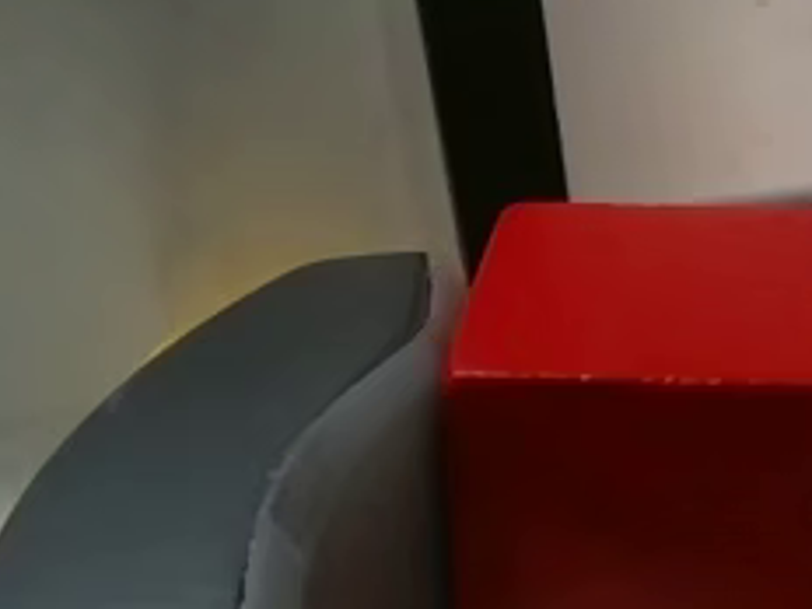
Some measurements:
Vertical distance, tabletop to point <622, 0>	0 cm
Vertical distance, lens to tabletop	20 cm
